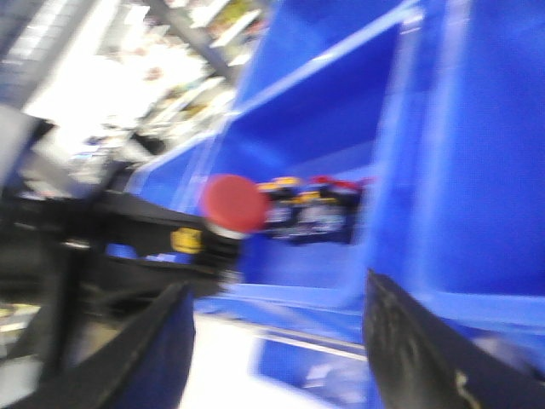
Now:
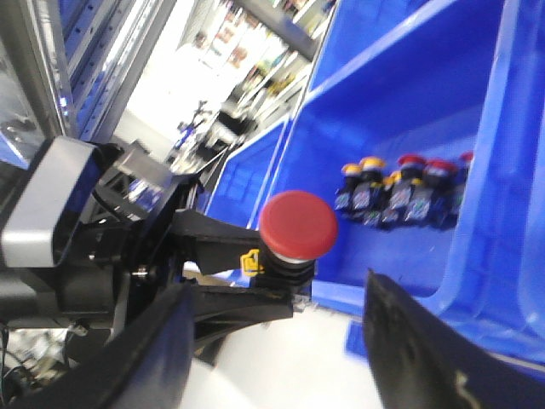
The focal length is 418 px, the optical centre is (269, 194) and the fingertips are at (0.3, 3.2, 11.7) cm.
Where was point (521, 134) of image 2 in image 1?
[412, 154]
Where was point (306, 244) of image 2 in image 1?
[241, 219]
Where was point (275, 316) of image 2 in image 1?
[206, 292]
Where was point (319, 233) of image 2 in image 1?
[251, 211]
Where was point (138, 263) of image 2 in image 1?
[67, 235]
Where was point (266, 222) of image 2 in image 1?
[207, 198]
